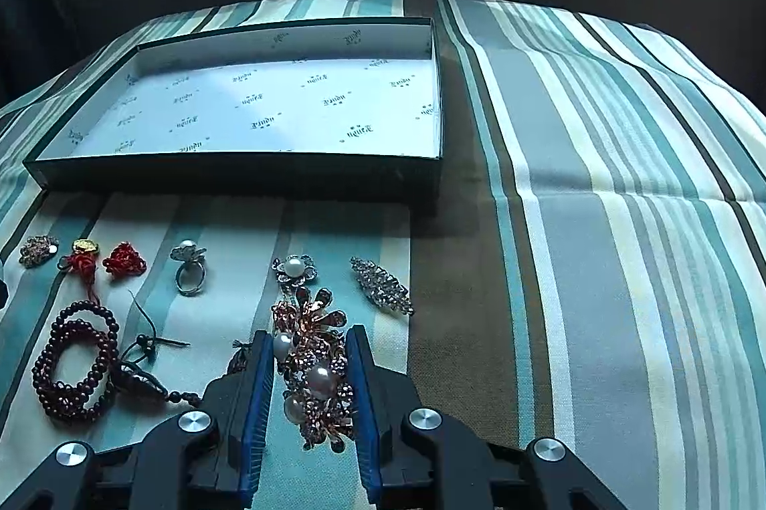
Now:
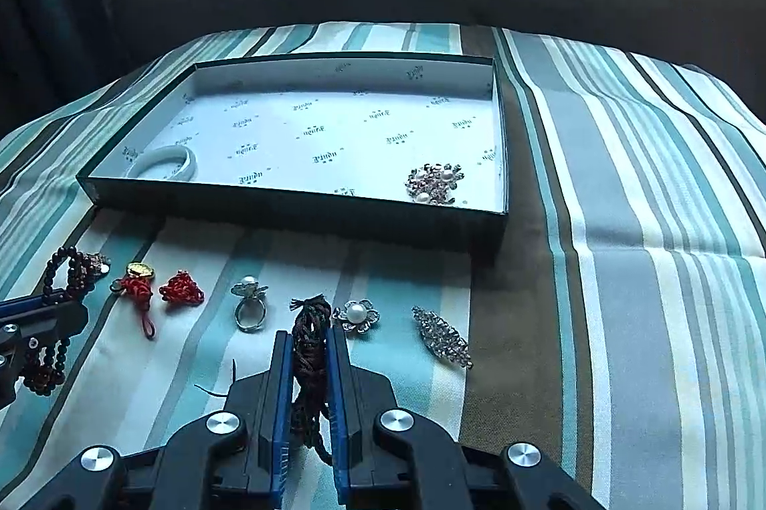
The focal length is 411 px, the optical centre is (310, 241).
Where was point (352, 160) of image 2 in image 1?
[289, 123]
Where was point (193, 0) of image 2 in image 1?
out of view
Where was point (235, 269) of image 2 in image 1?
[175, 236]
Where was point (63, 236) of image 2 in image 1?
[14, 224]
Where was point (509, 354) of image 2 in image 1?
[453, 300]
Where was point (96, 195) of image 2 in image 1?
[44, 180]
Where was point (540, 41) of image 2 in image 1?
[484, 4]
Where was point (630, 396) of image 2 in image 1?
[587, 337]
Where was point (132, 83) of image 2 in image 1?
[81, 71]
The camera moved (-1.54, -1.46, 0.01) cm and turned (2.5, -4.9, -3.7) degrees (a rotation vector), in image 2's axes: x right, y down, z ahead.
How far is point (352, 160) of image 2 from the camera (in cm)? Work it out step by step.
Match in image 1: (289, 123)
Lens distortion: small
Without the rotation = (289, 123) rotated by (-2.5, 4.9, 3.7) degrees = (331, 142)
Disparity in x = 331 - 352 = -21 px
Pixels from centre = 331 - 310 = 21 px
Depth = (focal length × move right - pixels from centre × move ahead) / disparity = (411 × (-1.54) - 21 × 0.01) / (-21) = (-632.94 - 0.21) / (-21) = -633.15 / (-21) = 30.1 cm
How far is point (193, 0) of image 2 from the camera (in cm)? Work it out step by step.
Match in image 1: out of view, so can't triangulate
Depth ≈ 82.7 cm
